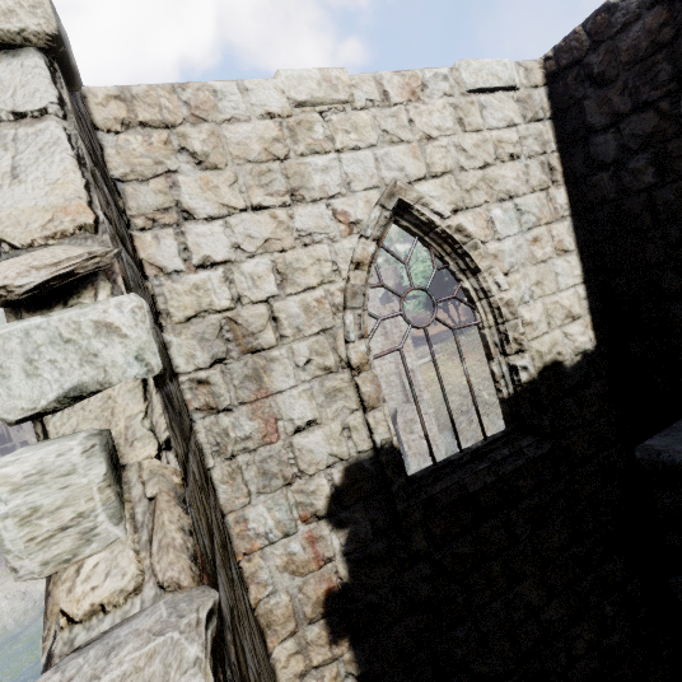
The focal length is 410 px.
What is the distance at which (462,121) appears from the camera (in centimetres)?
458

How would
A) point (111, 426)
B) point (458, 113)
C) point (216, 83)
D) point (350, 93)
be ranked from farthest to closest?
point (458, 113), point (350, 93), point (216, 83), point (111, 426)

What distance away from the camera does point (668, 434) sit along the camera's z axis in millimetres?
4081

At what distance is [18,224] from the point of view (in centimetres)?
174

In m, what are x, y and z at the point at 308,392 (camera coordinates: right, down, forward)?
(-0.30, 0.48, 3.82)

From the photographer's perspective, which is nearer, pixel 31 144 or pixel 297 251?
pixel 31 144

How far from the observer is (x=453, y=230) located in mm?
4427

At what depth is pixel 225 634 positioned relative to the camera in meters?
1.41

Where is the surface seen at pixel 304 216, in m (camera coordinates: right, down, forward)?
(-0.34, -1.19, 3.90)

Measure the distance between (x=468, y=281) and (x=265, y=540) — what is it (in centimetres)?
342

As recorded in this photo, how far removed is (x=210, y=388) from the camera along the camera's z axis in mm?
3543

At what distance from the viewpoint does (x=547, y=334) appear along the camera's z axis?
4.82 meters

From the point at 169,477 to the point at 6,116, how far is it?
173cm

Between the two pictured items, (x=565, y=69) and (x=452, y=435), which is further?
(x=452, y=435)

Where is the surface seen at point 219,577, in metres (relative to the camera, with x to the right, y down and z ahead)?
(-0.52, 1.02, 1.79)

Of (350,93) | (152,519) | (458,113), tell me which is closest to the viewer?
(152,519)

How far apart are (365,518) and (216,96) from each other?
164 inches

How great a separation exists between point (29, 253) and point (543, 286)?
490 cm

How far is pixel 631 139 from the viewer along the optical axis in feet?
14.2

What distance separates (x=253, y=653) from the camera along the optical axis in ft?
7.33

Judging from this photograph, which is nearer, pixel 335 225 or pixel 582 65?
pixel 335 225

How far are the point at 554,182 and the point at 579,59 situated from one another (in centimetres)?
134

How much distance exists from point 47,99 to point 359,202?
8.87 feet
